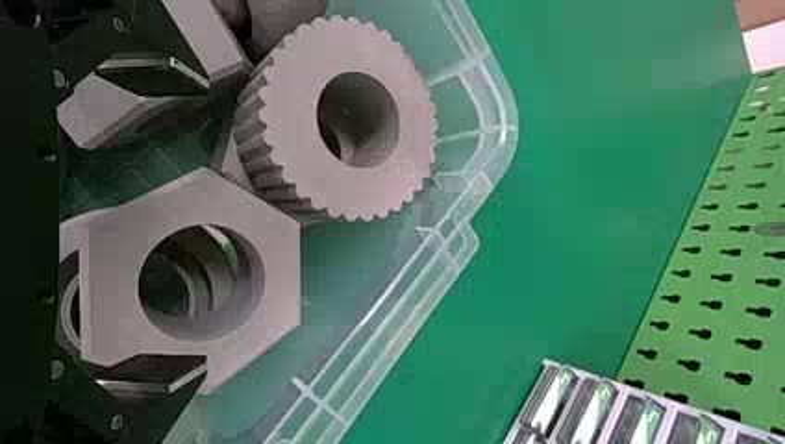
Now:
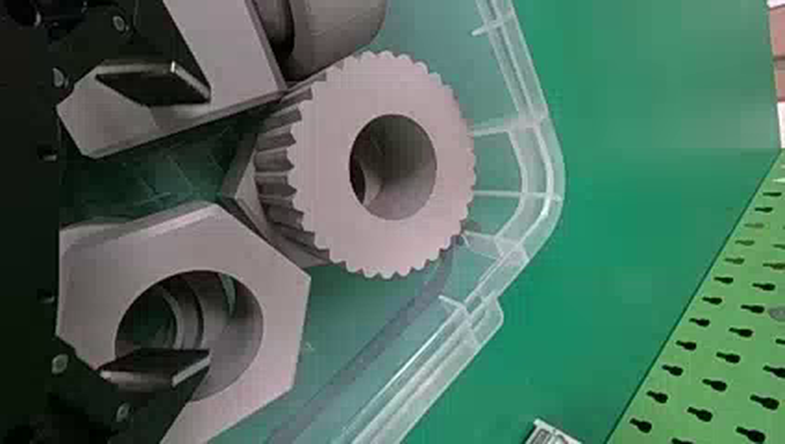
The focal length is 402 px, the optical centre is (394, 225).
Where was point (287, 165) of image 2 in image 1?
[261, 126]
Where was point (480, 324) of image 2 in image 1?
[459, 251]
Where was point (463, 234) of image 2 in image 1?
[434, 175]
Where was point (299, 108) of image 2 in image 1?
[263, 74]
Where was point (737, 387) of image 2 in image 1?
[732, 303]
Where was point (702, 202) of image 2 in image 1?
[679, 135]
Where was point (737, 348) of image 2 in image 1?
[729, 268]
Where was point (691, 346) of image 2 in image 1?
[686, 274]
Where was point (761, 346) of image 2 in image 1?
[751, 262]
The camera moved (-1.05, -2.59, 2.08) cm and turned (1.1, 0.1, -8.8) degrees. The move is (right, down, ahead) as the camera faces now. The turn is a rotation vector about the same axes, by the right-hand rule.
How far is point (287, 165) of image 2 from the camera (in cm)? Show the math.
Same point in image 1: (261, 126)
Lens distortion: small
Without the rotation = (261, 126) rotated by (-1.1, -0.1, 8.8) degrees = (277, 115)
Parallax in y = 115 - 165 = -50 px
Pixels from centre = 115 - 225 = -110 px
Depth = (focal length × move down - pixels from centre × move ahead) / parallax = (402 × (-2.59) - (-110) × 2.08) / (-50) = (-1041.18 - (-228.8)) / (-50) = -812.38 / (-50) = 16.2 cm
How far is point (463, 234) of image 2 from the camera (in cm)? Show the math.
Same point in image 1: (434, 175)
Lens distortion: small
Without the rotation = (434, 175) rotated by (-1.1, -0.1, 8.8) degrees = (440, 189)
Parallax in y = 189 - 234 = -45 px
Pixels from centre = 189 - 225 = -36 px
Depth = (focal length × move down - pixels from centre × move ahead) / parallax = (402 × (-2.59) - (-36) × 2.08) / (-45) = (-1041.18 - (-74.88)) / (-45) = -966.3 / (-45) = 21.5 cm
